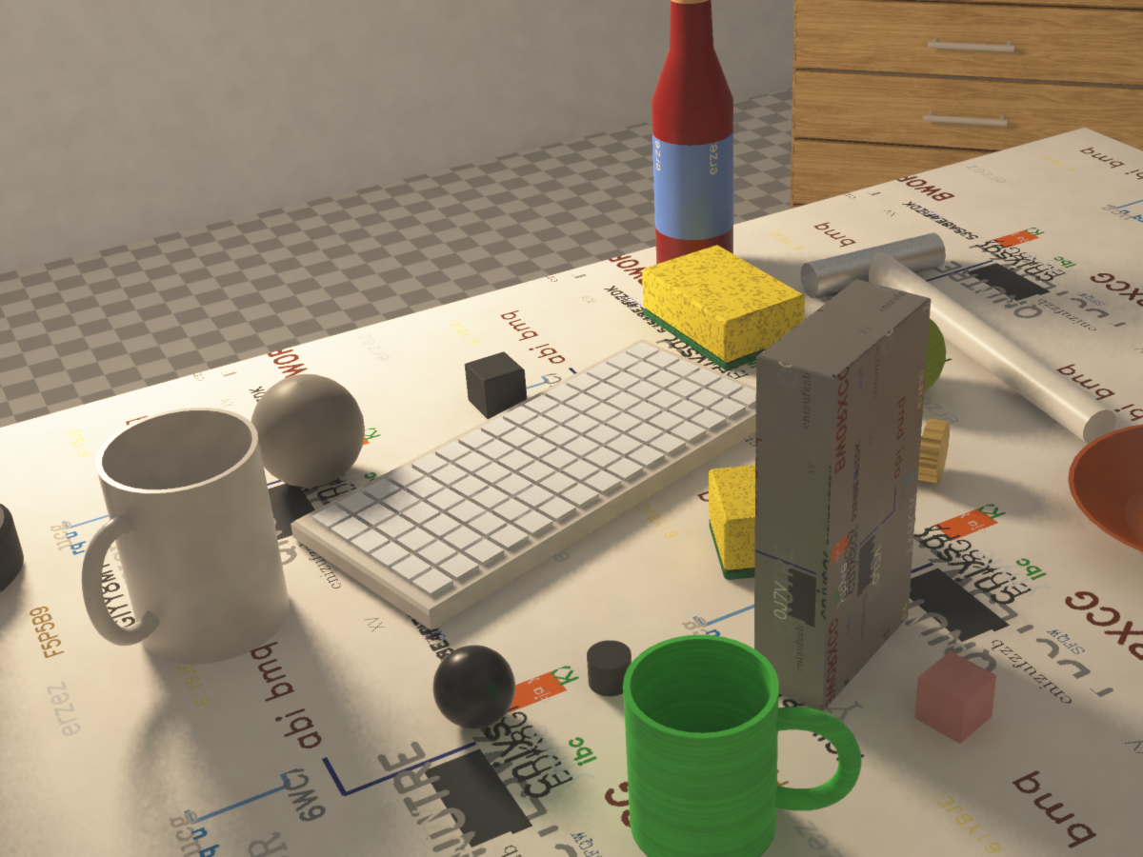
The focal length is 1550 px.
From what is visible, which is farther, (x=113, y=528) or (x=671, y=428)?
(x=671, y=428)

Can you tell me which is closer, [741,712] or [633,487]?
[741,712]

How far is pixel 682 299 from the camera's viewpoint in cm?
109.5

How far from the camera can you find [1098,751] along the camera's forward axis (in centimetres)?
74.4

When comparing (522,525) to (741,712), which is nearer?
(741,712)

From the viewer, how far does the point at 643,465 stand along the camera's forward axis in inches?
37.44

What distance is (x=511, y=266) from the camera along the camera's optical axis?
3.074 metres

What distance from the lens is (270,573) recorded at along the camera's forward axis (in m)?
0.841

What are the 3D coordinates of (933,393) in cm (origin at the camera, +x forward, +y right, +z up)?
(103.4, 24.1, 2.3)

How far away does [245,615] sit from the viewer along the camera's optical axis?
0.832m

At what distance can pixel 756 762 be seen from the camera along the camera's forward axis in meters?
0.666

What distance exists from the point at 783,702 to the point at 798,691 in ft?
0.035

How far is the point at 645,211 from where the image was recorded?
326.3cm

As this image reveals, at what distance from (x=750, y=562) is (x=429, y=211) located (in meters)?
2.549

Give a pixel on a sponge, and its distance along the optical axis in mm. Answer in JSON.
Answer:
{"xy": [720, 305], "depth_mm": 1076}

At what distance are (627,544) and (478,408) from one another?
185 mm

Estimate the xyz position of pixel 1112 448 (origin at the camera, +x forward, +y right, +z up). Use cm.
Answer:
(93.0, 32.3, -1.2)

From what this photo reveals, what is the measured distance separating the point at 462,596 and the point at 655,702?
0.176 metres
